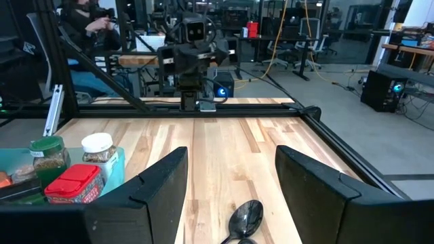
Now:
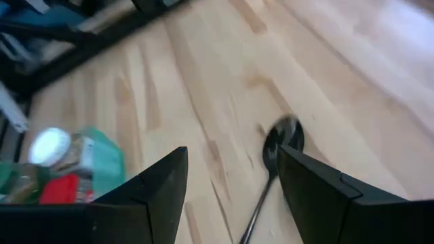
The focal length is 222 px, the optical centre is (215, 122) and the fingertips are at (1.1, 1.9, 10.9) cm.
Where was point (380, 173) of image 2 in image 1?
out of view
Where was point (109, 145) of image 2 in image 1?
[122, 168]
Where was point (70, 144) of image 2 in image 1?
[109, 148]
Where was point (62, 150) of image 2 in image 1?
[104, 147]
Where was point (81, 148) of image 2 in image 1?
[111, 155]
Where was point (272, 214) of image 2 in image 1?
out of view
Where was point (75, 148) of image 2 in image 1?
[109, 152]
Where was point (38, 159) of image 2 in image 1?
[86, 145]
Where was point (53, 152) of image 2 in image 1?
[99, 146]
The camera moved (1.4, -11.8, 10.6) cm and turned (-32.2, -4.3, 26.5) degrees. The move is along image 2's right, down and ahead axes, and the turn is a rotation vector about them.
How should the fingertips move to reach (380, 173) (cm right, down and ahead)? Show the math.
Match in image 1: out of view, so can't triangulate
Estimated depth ≈ 22.6 cm
Right of the camera ≈ 17.0 cm
Down from the camera ≈ 5.4 cm
From the fingertips = (right, down, depth) − fingertips = (17.0, 5.4, 22.6) − (1.1, 1.9, 10.9) = (15.9, 3.5, 11.7) cm
Is that point where the fingertips would close? no
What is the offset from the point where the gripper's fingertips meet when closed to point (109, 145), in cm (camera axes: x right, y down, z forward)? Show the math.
Match in image 1: (122, 168)
Lens distortion: small
Corrected for the turn = (122, 168) rotated by (32.2, 4.3, -26.5) degrees = (142, 77)
Shift in y = 77 − 145 = -68 px
Pixels from centre = 77 − 122 = -45 px
Depth = (focal length × move down − pixels from centre × move ahead) / shift = (222 × (-11.8) − (-45) × 10.6) / (-68) = (-2619.6 − (-477)) / (-68) = -2142.6 / (-68) = 31.5 cm
Right of the camera ≈ -15.2 cm
Down from the camera ≈ 3.3 cm
From the fingertips = (right, down, depth) − fingertips = (-15.2, 3.3, 31.5) − (1.1, 1.9, 10.9) = (-16.3, 1.4, 20.6) cm
Is that point where the fingertips would close? no
